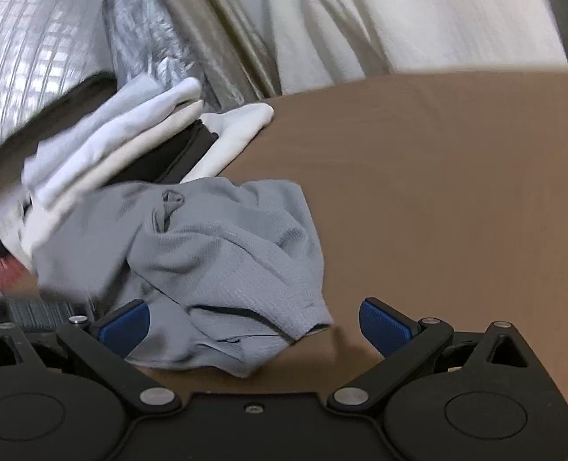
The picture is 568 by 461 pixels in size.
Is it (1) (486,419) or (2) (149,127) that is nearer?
(1) (486,419)

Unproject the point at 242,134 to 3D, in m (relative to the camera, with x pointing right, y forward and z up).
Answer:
(-0.072, 0.574, 0.172)

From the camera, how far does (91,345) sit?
0.070m

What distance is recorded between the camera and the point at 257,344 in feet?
0.731

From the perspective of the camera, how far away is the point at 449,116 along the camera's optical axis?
37.8 centimetres

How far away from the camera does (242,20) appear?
1.219 m

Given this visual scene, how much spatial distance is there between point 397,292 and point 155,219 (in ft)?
0.826

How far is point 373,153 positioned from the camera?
38.8 cm

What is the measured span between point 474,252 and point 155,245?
0.904ft

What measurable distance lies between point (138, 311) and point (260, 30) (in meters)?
1.462

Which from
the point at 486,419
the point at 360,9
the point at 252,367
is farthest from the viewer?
the point at 360,9

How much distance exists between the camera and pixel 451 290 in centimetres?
20.7

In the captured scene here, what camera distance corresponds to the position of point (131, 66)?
1.106m

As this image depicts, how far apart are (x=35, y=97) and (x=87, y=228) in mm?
778

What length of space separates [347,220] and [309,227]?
3.8cm

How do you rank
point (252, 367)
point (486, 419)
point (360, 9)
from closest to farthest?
point (486, 419), point (252, 367), point (360, 9)

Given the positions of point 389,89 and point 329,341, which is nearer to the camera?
point 329,341

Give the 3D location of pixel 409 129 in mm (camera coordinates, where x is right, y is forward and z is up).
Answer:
(164, 395, 129)

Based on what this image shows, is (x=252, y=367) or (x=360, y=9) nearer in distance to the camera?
(x=252, y=367)

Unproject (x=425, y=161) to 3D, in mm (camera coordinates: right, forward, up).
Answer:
(154, 330, 73)

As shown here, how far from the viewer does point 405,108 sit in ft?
1.460

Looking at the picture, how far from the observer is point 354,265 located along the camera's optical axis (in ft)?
0.869

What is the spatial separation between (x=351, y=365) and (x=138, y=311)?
141mm
